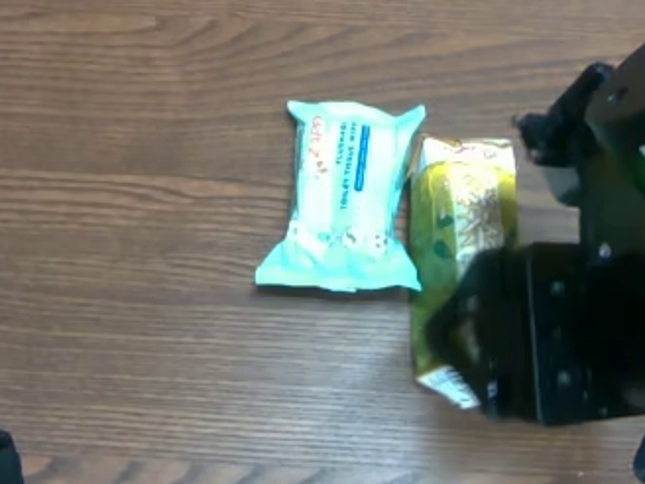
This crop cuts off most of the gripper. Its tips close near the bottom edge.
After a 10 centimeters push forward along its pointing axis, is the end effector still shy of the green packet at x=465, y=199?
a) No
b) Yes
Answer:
b)
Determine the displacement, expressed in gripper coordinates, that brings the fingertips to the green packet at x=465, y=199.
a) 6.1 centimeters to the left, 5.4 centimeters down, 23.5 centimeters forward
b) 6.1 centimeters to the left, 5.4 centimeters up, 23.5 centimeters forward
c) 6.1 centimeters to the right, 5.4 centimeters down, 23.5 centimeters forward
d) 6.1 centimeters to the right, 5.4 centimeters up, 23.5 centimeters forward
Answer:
c)
